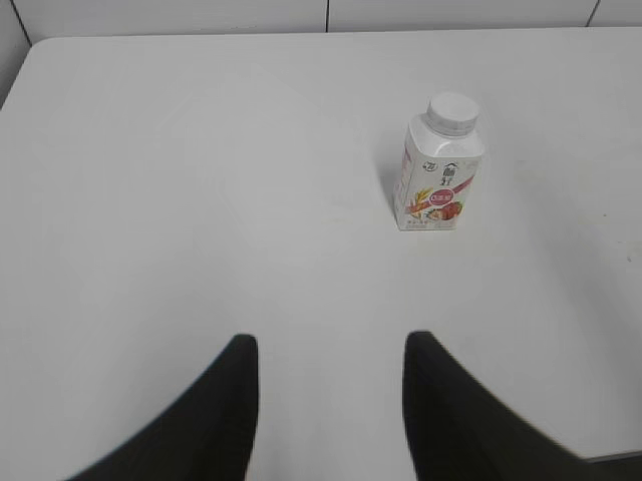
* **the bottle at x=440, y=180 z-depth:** 409 mm
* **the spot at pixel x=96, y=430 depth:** 335 mm
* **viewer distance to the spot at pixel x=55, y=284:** 408 mm
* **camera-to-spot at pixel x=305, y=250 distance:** 440 mm
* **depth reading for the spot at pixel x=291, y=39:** 667 mm
